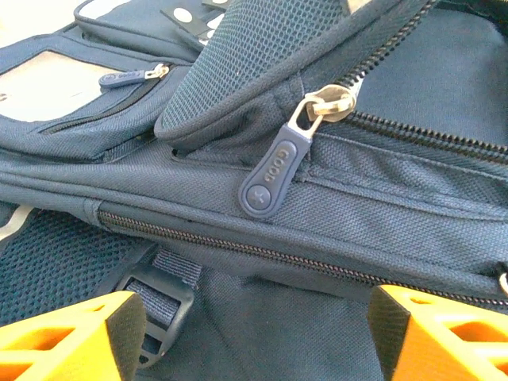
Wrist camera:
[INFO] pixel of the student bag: 397,206
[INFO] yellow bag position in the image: Yellow bag not found.
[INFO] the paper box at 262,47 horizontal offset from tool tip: No paper box visible.
